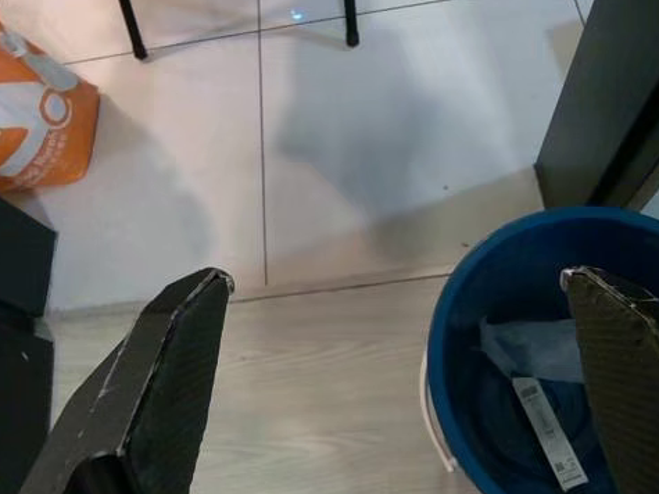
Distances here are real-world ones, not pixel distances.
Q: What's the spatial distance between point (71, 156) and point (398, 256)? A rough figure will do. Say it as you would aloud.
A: fifty-three centimetres
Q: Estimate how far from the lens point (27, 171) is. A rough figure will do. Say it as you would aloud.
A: eighty-six centimetres
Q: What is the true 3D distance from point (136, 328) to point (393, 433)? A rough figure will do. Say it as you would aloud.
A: seventy centimetres
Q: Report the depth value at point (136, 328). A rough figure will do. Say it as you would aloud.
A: eight centimetres
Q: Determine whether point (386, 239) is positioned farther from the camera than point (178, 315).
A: yes
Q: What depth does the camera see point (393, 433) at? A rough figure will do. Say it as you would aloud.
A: seventy-three centimetres
